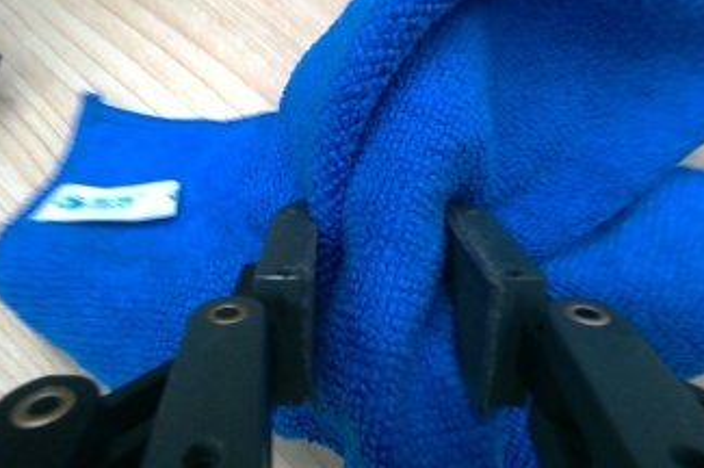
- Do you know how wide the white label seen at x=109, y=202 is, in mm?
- Maybe 11 mm.
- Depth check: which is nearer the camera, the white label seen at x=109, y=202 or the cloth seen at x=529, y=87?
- It's the cloth.
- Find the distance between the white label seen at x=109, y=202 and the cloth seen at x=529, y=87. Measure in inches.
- It's about 4.6 in.
